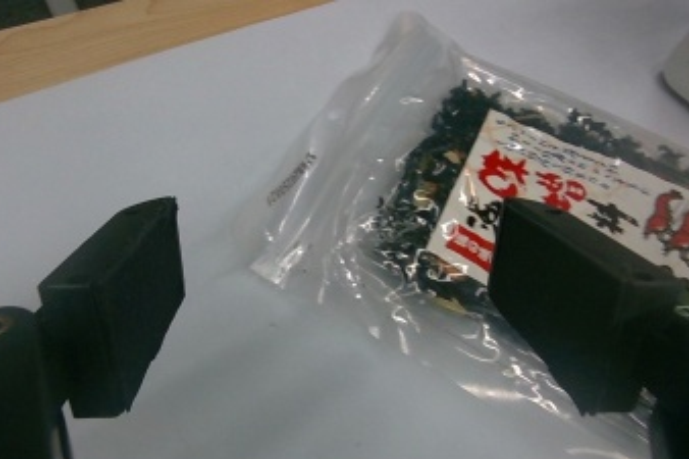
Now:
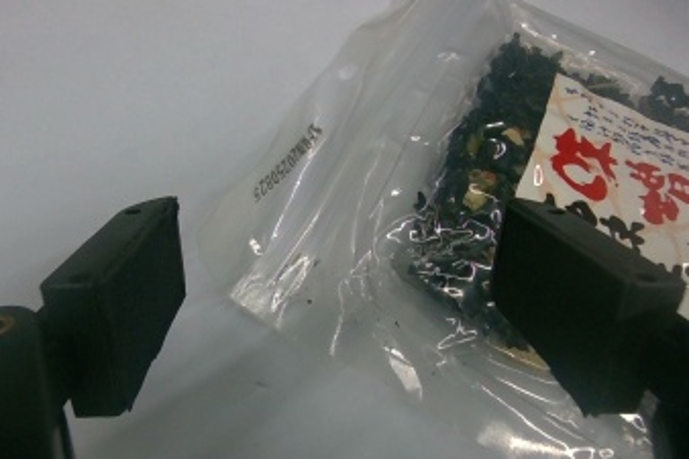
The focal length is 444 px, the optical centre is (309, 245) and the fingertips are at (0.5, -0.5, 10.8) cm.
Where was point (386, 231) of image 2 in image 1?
[356, 223]
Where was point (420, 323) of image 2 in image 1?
[378, 284]
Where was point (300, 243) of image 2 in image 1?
[299, 234]
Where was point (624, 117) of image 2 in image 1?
[541, 140]
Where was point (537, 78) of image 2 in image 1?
[474, 113]
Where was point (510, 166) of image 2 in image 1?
[450, 178]
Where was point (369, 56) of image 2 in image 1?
[351, 101]
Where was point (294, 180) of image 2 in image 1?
[295, 192]
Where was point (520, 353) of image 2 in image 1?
[445, 302]
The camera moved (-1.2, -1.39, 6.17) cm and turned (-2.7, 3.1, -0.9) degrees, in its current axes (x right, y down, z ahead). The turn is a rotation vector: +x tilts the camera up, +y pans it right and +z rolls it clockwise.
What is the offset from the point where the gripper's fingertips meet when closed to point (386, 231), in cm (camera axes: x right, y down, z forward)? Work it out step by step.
Match in image 1: (356, 223)
Lens distortion: small
Corrected for the turn = (356, 223) rotated by (2.7, -3.1, 0.9) degrees = (332, 203)
Disparity in x = 332 - 386 = -54 px
Pixels from centre = 332 - 309 = 23 px
Depth = (focal length × move right - pixels from centre × move ahead) / disparity = (444 × (-1.2) - 23 × 6.17) / (-54) = (-532.8 - 141.91) / (-54) = -674.71 / (-54) = 12.5 cm
Right of the camera = (x - centre x) × depth / focal length = (386 - 309) × 12.5 / 444 = 2.2 cm
Down from the camera = (y - centre y) × depth / focal length = (231 - 245) × 12.5 / 444 = -0.4 cm
From the fingertips = (right, down, depth) - fingertips = (2.2, -0.4, 12.5) - (0.5, -0.5, 10.8) = (1.7, 0.1, 1.7) cm
Is that point where the fingertips would close? no
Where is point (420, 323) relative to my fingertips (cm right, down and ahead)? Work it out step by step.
Match in image 1: (378, 284)
Lens distortion: small
Corrected for the turn = (378, 284) rotated by (2.7, -3.1, 0.9) degrees = (353, 264)
Disparity in x = 353 - 420 = -67 px
Pixels from centre = 353 - 309 = 44 px
Depth = (focal length × move right - pixels from centre × move ahead) / disparity = (444 × (-1.2) - 44 × 6.17) / (-67) = (-532.8 - 271.48) / (-67) = -804.28 / (-67) = 12.0 cm
Right of the camera = (x - centre x) × depth / focal length = (420 - 309) × 12.0 / 444 = 3.0 cm
Down from the camera = (y - centre y) × depth / focal length = (323 - 245) × 12.0 / 444 = 2.1 cm
From the fingertips = (right, down, depth) - fingertips = (3.0, 2.1, 12.0) - (0.5, -0.5, 10.8) = (2.5, 2.6, 1.2) cm
Is that point where the fingertips would close? no
